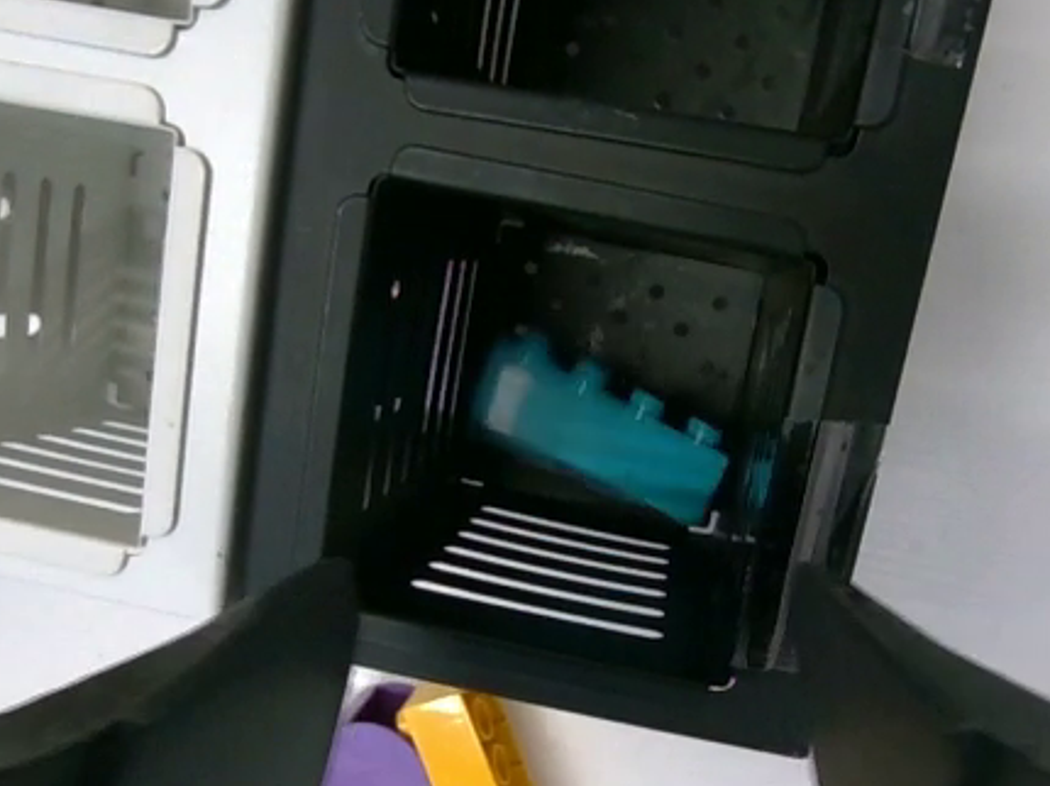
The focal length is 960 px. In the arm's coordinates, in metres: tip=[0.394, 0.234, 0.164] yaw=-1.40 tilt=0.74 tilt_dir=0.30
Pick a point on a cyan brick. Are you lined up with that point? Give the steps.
Cyan brick: pixel (597, 440)
Spot straight below the gripper: (635, 476)
Gap right in the picture: about -0.011 m
Gap up in the picture: about 0.009 m
Picture right, in the arm's axes = (cos(yaw), sin(yaw)) = (cos(-1.40), sin(-1.40)) = (0.170, -0.985)
Picture up, in the arm's axes = (-sin(yaw), cos(yaw)) = (0.985, 0.170)
Move = gap right * picture right + gap up * picture up = -0.011 * (0.170, -0.985) + 0.009 * (0.985, 0.170) = (0.007, 0.012) m
Target = tip + move = (0.394, 0.234) + (0.007, 0.012) = (0.401, 0.246) m
Distance to move = sqrt(0.007^2 + 0.012^2) = 0.014 m
Lined up (within 0.02 m)? 0.014 < 0.02, so yes
